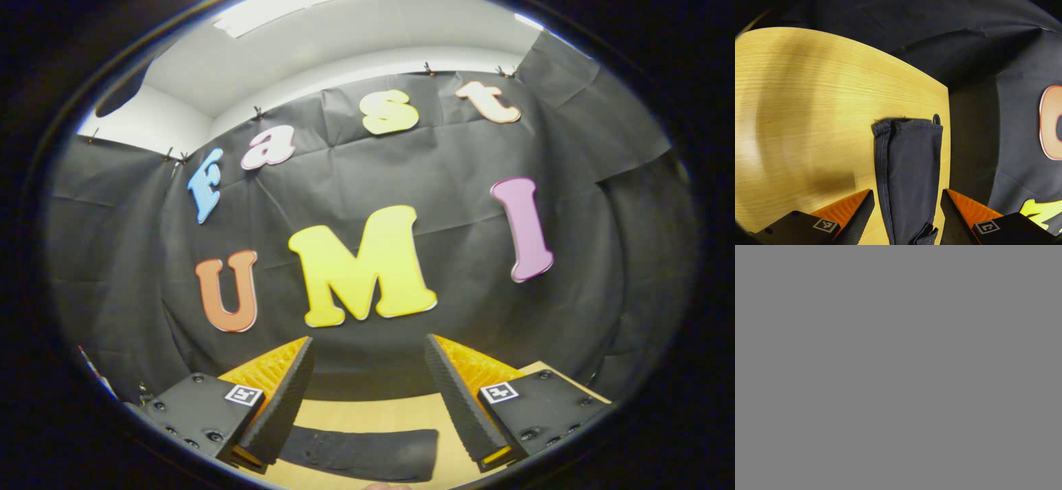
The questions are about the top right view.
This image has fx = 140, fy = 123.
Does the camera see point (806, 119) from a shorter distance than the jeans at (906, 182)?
yes
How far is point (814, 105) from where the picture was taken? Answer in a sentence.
The camera sees point (814, 105) at a depth of 12.3 cm.
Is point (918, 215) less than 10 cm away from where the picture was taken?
no
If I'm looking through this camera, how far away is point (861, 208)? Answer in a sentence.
The z-distance from the camera to point (861, 208) is 9.3 cm.
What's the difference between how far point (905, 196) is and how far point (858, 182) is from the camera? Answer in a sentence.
The depth of point (905, 196) exceeds that of point (858, 182) by 5.9 cm.
